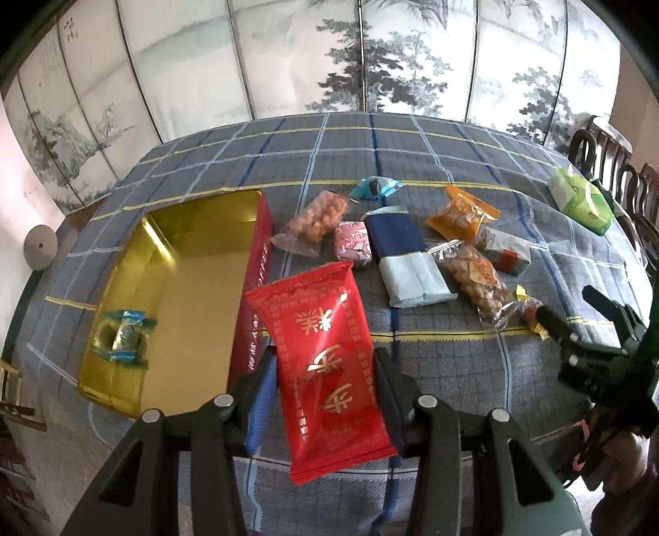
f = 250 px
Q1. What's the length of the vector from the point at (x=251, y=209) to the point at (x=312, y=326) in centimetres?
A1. The estimated distance from the point at (x=312, y=326) to the point at (x=251, y=209) is 20.8 centimetres.

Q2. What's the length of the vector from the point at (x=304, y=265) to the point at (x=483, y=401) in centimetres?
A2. The estimated distance from the point at (x=483, y=401) to the point at (x=304, y=265) is 20.8 centimetres.

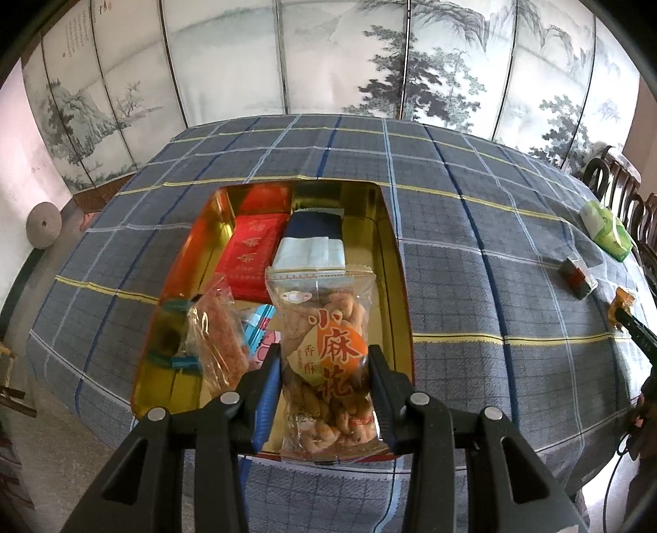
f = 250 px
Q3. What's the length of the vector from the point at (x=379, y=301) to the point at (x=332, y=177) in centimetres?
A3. The estimated distance from the point at (x=332, y=177) to the point at (x=379, y=301) is 20.7 centimetres.

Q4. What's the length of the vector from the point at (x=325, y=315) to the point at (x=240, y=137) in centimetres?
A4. The estimated distance from the point at (x=240, y=137) to the point at (x=325, y=315) is 51.5 centimetres.

